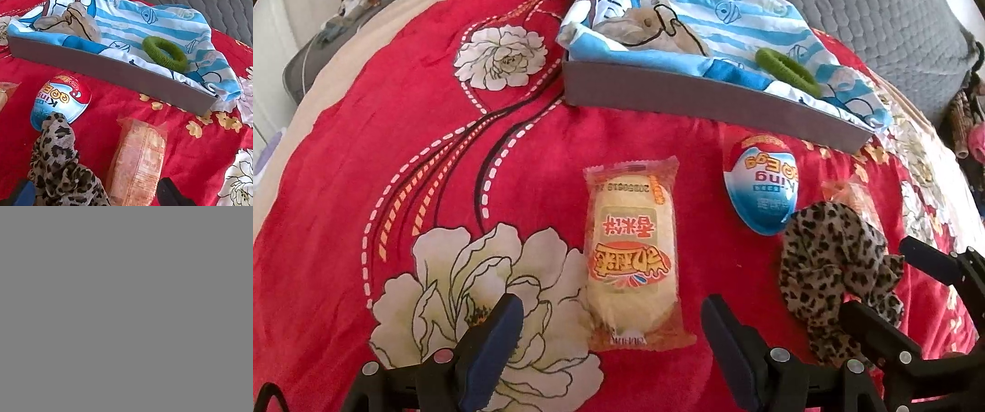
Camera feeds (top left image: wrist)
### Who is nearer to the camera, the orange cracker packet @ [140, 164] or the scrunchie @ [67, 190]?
scrunchie

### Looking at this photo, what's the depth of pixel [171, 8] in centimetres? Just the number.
34.4

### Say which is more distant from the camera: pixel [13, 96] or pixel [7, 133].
pixel [13, 96]

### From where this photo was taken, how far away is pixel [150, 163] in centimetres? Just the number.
14.1

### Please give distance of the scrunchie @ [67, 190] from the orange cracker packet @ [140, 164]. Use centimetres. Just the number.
6.7

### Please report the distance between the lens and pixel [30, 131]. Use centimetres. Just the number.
16.2

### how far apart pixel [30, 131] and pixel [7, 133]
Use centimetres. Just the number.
2.6

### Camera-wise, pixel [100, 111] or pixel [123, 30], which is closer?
pixel [100, 111]

